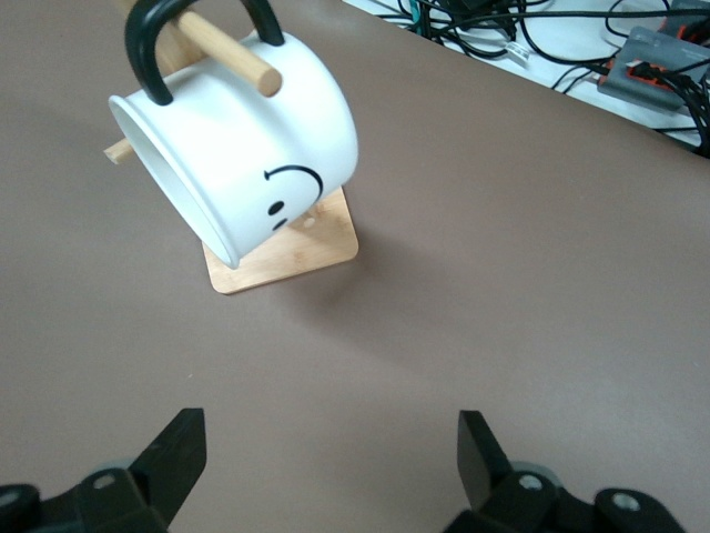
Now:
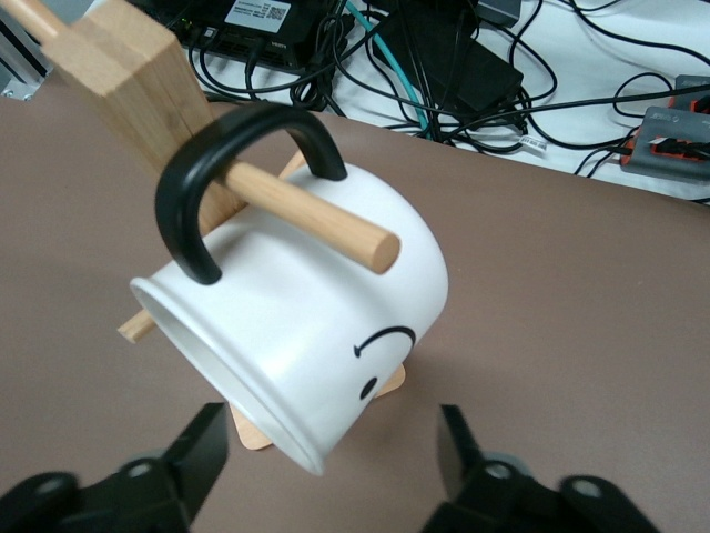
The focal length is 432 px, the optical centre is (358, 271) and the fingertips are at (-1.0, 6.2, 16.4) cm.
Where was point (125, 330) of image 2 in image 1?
[110, 151]
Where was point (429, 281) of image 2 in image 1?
[339, 136]
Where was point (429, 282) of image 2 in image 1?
[339, 137]
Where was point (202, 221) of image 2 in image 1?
[166, 59]
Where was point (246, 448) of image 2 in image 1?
[217, 291]
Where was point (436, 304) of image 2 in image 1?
[347, 161]
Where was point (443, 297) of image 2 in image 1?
[354, 156]
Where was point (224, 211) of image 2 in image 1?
[189, 59]
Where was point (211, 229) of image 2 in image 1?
[176, 70]
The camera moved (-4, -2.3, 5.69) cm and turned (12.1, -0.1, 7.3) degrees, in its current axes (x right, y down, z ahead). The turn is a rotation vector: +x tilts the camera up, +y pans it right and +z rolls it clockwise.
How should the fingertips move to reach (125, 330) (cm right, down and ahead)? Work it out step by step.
Same point in image 1: (110, 151)
Lens distortion: small
With the camera's turn undone = (110, 151) rotated by (-12.1, 0.1, -7.3) degrees = (111, 276)
Disparity in y = 276 - 330 = -54 px
Pixels from centre = 276 - 271 = 5 px
Depth = (focal length * move down - pixels from centre * move ahead) / disparity = (432 * (-2.3) - 5 * 5.69) / (-54) = (-993.6 - 28.45) / (-54) = -1022.05 / (-54) = 18.9 cm
Right of the camera = (x - centre x) * depth / focal length = (125 - 358) * 18.9 / 432 = -10.2 cm
Down from the camera = (y - centre y) * depth / focal length = (330 - 271) * 18.9 / 432 = 2.6 cm
From the fingertips = (right, down, depth) - fingertips = (-10.2, 2.6, 18.9) - (-1.0, 6.2, 16.4) = (-9.2, -3.6, 2.5) cm
Between the fingers? no
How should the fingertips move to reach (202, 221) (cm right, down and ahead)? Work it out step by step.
Same point in image 1: (166, 59)
Lens distortion: small, but the parallax is too slight for a reliable depth
Estimated depth ~ 15.3 cm
Right of the camera = (x - centre x) * depth / focal length = (202 - 358) * 15.3 / 432 = -5.5 cm
Down from the camera = (y - centre y) * depth / focal length = (221 - 271) * 15.3 / 432 = -1.8 cm
From the fingertips = (right, down, depth) - fingertips = (-5.5, -1.8, 15.3) - (-1.0, 6.2, 16.4) = (-4.5, -8.0, -1.1) cm
Between the fingers? no
